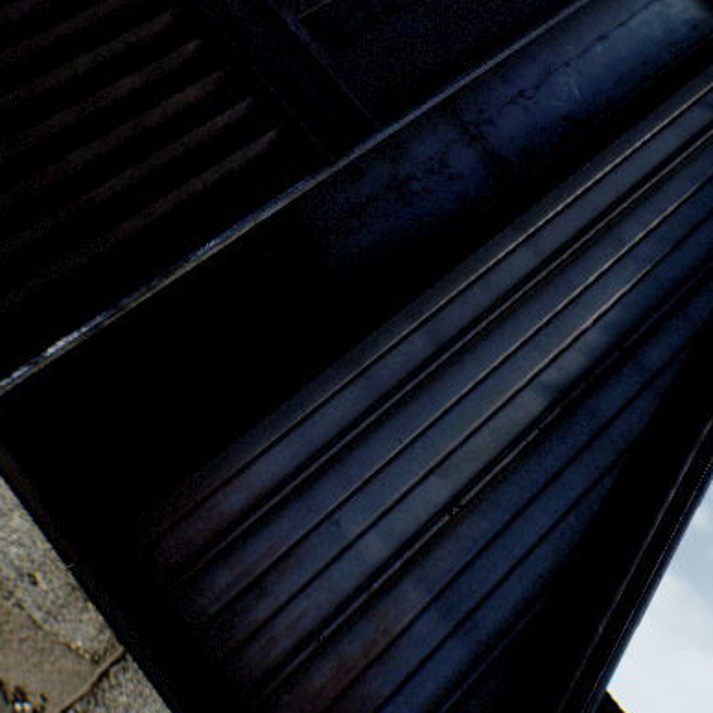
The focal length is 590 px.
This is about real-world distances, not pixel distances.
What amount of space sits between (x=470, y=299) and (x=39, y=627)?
4.86m

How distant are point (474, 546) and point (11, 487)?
4.40 meters

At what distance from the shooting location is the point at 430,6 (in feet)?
23.3

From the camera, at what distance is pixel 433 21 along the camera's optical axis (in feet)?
23.2

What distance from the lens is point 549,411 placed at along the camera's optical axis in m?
6.57

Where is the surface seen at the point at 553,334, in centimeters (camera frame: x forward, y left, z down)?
(672, -233, -27)

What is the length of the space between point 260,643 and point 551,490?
3.29m

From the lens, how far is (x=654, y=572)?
602 cm

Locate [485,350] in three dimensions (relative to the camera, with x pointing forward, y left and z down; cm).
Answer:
(662, -149, -8)

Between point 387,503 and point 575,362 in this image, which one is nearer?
point 387,503

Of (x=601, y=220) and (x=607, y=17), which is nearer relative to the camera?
(x=601, y=220)

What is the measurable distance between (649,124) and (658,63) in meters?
0.98

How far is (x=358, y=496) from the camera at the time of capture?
6.26 meters

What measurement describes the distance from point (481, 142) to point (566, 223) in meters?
1.46

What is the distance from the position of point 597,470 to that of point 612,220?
306 centimetres

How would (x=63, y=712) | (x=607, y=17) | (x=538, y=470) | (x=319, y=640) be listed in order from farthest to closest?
(x=607, y=17) → (x=538, y=470) → (x=319, y=640) → (x=63, y=712)

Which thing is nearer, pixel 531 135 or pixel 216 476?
pixel 216 476

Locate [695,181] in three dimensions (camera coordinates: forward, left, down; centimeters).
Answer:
(724, -449, -230)

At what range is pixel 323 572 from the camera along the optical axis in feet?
20.1

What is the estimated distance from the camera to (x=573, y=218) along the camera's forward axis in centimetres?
699

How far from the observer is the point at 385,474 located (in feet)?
20.7

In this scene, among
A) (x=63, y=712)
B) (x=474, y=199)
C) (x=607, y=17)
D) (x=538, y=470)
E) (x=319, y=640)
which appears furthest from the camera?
(x=607, y=17)

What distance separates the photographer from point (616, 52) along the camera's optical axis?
24.3ft
